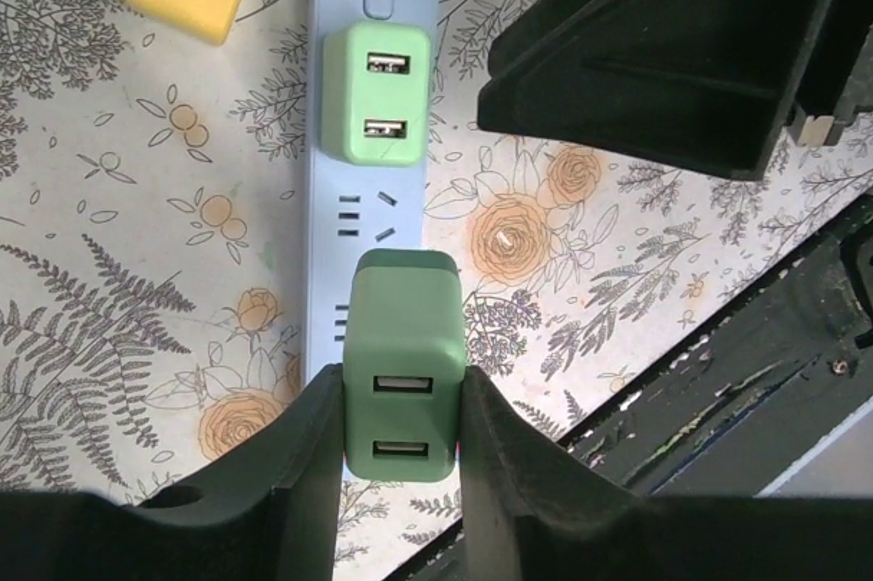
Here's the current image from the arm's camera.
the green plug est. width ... 2.5 centimeters
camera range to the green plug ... 12.6 centimeters
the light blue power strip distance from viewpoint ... 23.3 centimeters
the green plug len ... 5.6 centimeters
